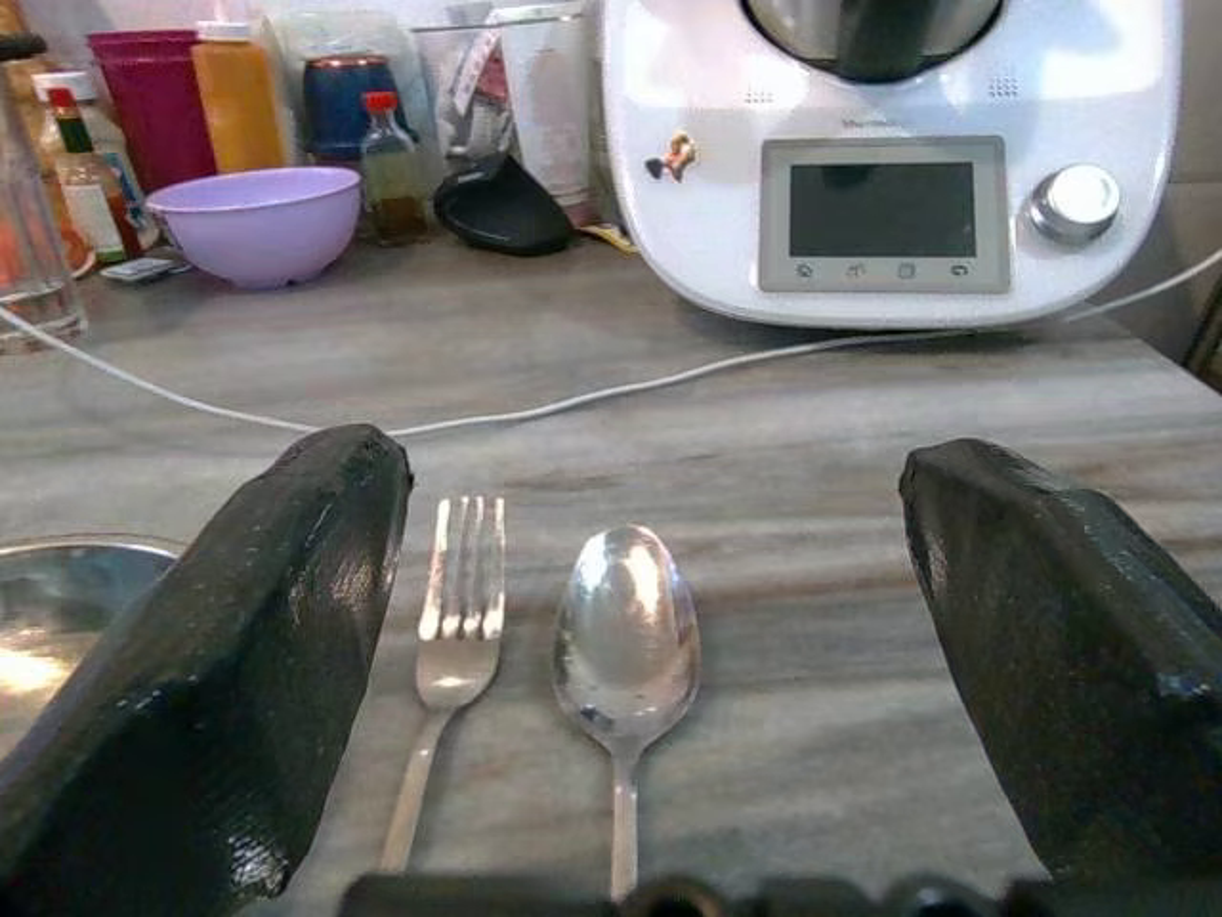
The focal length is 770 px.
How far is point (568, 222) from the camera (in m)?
0.615
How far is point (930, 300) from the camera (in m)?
0.392
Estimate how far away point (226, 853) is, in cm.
6.3
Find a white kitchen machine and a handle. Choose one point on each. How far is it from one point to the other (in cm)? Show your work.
White kitchen machine: at (833, 163), depth: about 41.5 cm
Handle: at (396, 851), depth: about 17.9 cm
Difference in the image plane: about 30.0 cm
Depth difference = 41.5 - 17.9 = 23.6 cm
Distance = sqrt(difference in the image plane^2 + depth difference^2) = sqrt(30.0^2 + 23.6^2) = 38.2 cm
